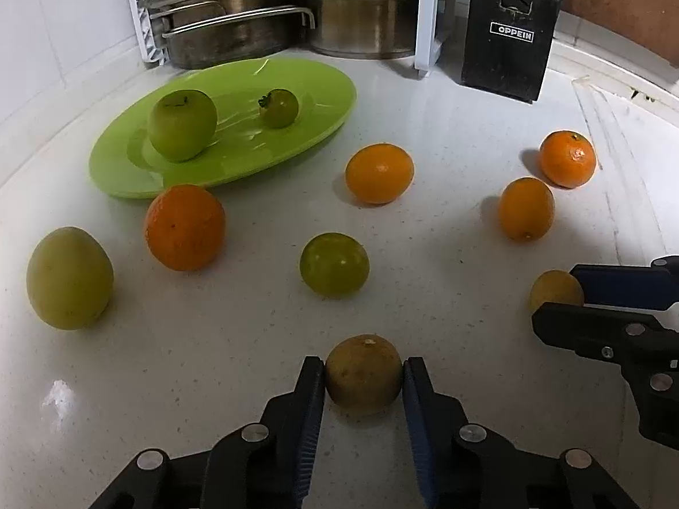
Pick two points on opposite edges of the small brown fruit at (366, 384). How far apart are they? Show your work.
Real span ~ 2.8 cm
Endpoints: (354, 335), (374, 414)
Span in the image = sqrt((374 - 354)**2 + (414 - 335)**2) = 81 px
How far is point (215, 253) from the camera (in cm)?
16.1
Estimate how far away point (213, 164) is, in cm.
20.6
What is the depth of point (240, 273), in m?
0.164
